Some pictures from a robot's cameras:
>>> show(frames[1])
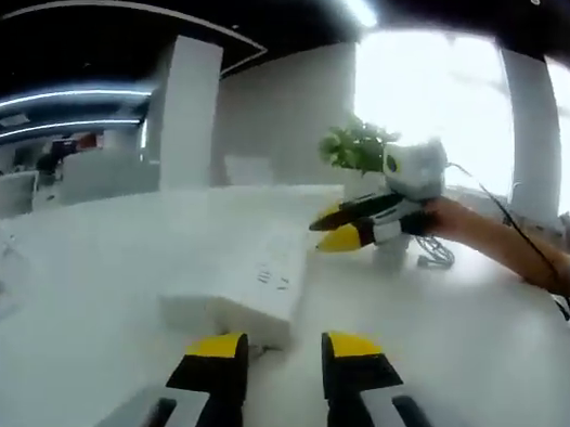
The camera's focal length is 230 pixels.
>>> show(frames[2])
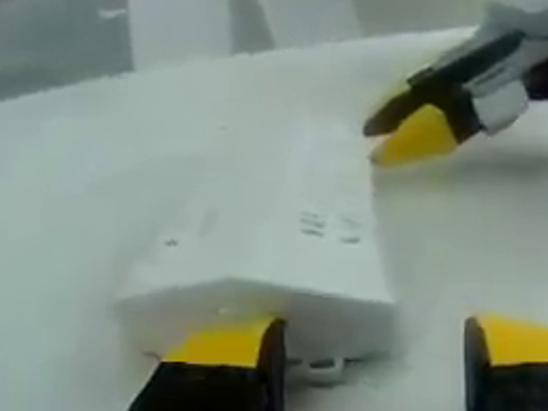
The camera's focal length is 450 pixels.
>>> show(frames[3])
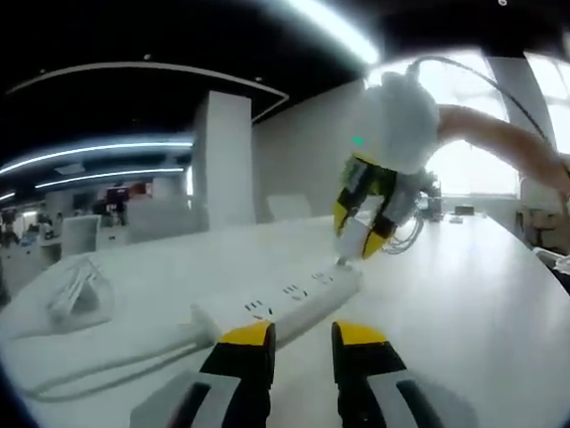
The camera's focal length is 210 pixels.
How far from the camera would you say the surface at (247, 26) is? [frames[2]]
3036 mm
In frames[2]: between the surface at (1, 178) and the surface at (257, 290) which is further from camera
the surface at (1, 178)
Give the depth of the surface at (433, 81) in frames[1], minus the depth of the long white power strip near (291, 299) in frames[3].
1436 mm
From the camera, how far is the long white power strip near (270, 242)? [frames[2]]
137 mm
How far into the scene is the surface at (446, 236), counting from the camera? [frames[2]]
197 mm
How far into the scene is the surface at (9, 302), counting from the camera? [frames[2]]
171 mm
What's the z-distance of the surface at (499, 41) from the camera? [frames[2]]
256 mm
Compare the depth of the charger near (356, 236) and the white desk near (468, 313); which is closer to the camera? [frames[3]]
the white desk
